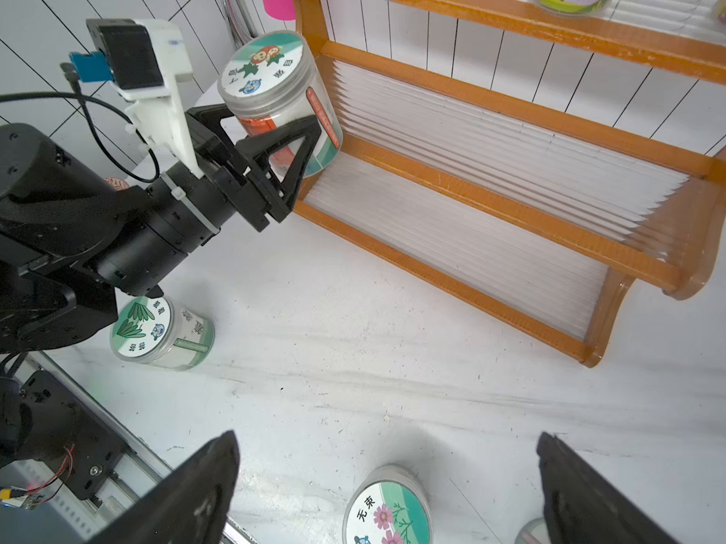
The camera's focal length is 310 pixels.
Is the seed container located at (269, 68) less than 20 cm from the gripper's fingertips? (yes/no)
No.

Need to align with the flower-lidded jar located at (389, 519): what's my horizontal and vertical correction?
0.3 cm to the right; 22.3 cm down.

Quick check: fingertips to the flower-lidded jar located at (389, 519), along the approach axis, how far?
10.0 cm.

